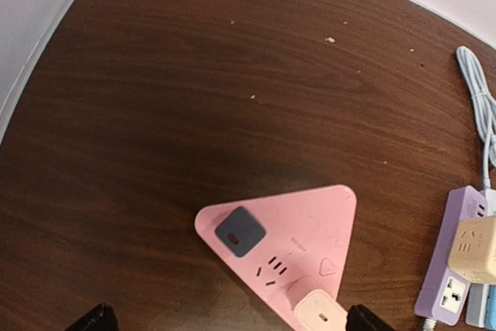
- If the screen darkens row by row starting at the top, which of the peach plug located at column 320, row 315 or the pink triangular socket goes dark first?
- the pink triangular socket
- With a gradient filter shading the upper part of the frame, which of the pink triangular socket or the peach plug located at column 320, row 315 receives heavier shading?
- the pink triangular socket
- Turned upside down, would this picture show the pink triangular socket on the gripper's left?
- yes
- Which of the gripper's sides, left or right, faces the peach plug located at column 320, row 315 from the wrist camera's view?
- right
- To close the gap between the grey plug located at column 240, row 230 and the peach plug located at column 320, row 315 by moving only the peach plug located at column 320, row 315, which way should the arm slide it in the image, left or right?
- left
